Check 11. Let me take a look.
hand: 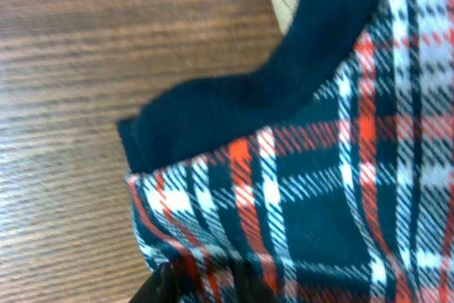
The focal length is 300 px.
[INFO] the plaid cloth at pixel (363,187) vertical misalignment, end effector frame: up 1.4 inches
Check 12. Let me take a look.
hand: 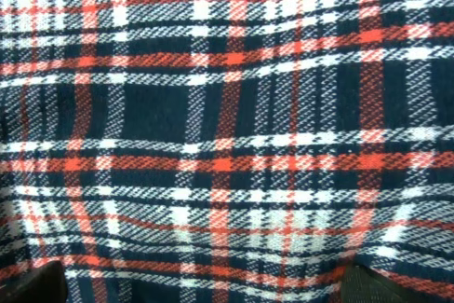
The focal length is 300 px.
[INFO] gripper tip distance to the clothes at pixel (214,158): 1.5 inches
